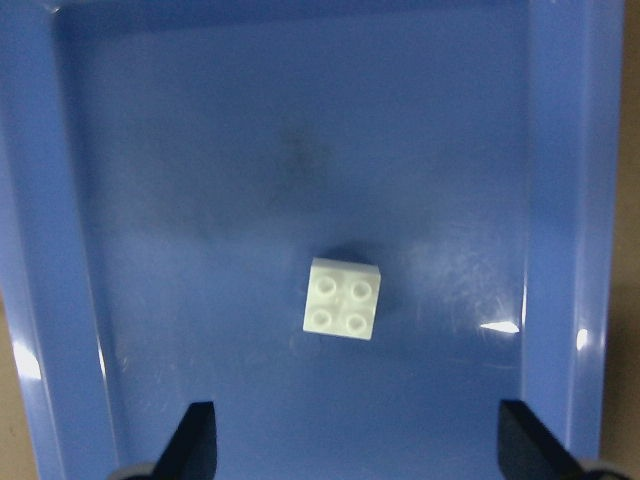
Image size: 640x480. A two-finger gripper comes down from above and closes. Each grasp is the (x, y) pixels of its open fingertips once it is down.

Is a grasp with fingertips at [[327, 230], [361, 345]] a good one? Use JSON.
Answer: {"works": true}

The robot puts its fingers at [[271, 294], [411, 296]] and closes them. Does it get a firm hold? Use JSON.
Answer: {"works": true}

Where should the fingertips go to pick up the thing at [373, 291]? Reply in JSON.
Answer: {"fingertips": [[290, 284], [392, 297]]}

